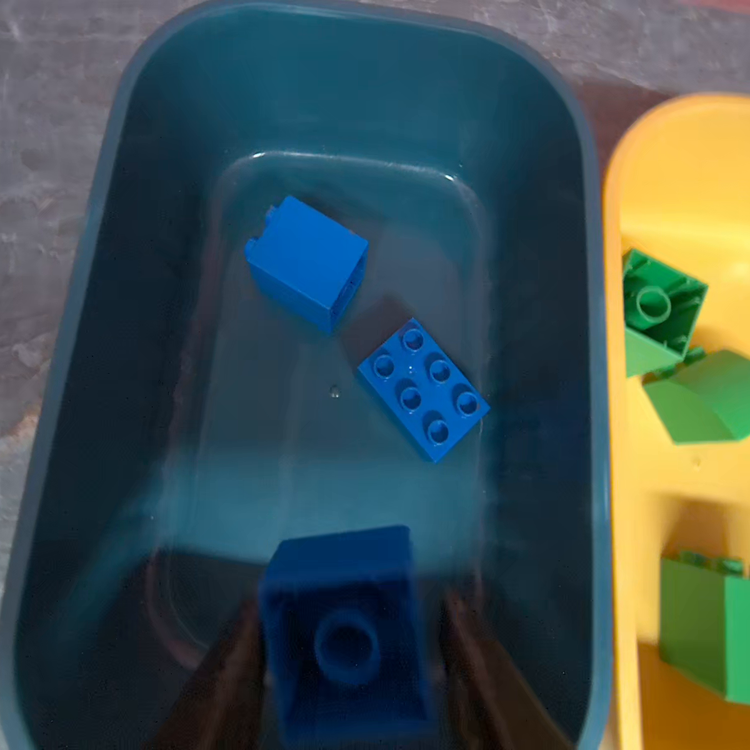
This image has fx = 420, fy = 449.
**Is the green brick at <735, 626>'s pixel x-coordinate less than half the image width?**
No.

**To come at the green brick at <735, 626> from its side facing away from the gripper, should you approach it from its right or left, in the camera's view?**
Right.

